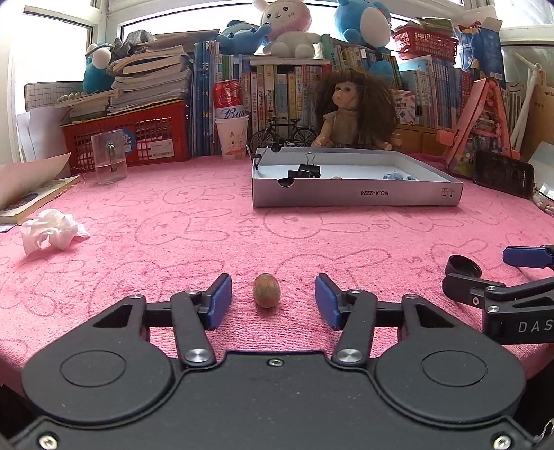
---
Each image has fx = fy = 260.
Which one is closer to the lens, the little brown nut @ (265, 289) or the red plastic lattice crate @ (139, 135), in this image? That would be the little brown nut.
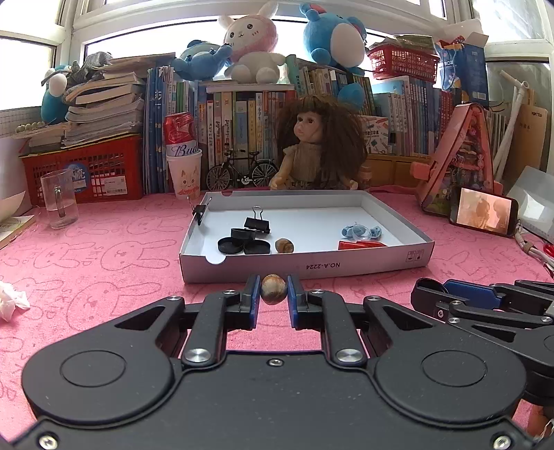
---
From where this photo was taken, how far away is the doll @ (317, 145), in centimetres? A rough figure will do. I'd say 50cm.
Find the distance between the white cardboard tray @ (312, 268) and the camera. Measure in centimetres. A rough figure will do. That's 26cm.
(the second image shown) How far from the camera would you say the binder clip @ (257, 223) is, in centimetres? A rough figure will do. Roughly 36cm.
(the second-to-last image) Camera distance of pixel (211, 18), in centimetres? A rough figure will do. 65cm or so.
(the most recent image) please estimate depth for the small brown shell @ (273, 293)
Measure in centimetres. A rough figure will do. The depth is 14cm.
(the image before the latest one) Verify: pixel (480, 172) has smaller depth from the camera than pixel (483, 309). No
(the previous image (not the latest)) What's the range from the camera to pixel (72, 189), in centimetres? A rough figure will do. It's about 41cm away.
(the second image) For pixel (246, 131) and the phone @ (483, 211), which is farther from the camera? Pixel (246, 131) is further.
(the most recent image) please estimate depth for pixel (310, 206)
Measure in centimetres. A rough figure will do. Approximately 48cm.
